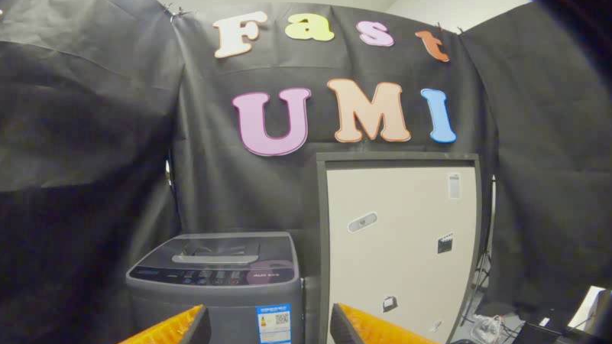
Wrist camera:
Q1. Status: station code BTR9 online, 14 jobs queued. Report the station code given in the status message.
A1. The station code is BTR9.

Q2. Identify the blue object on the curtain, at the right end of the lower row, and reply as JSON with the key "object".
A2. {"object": "letter I"}

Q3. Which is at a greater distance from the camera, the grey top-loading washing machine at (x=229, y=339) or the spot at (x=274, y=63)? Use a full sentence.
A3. Of the grey top-loading washing machine at (x=229, y=339) and the spot at (x=274, y=63), the one farther from the camera is the spot at (x=274, y=63).

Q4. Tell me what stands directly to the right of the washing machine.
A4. A tall beige cabinet with a dark frame stands to the right of the washing machine.

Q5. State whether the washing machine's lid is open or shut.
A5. Shut

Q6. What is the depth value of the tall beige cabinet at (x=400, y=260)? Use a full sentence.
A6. The distance between the lens and the tall beige cabinet at (x=400, y=260) is 31 cm.

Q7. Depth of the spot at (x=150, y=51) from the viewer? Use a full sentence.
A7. The range from the camera to the spot at (x=150, y=51) is 65 cm.

